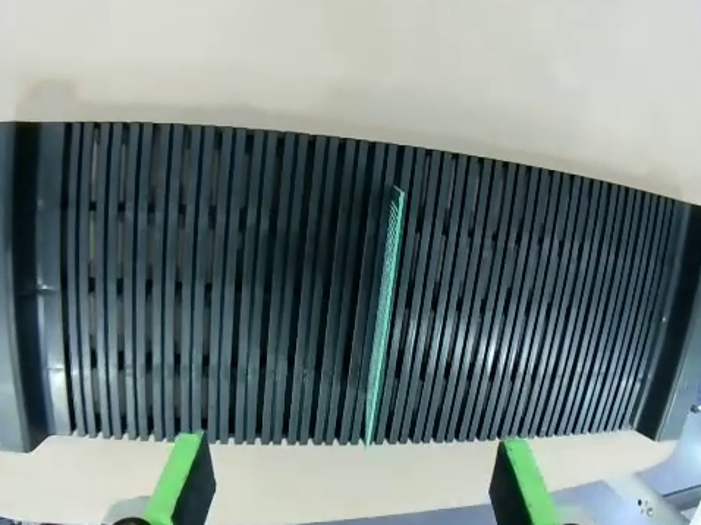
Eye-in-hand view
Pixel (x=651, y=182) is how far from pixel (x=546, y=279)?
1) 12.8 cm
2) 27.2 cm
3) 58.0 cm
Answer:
1
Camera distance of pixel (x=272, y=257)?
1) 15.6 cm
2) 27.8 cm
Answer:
2
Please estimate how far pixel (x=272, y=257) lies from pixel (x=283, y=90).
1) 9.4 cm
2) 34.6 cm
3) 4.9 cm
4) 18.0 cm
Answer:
1
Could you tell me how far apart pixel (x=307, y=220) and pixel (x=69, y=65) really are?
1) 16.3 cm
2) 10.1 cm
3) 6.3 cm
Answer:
1
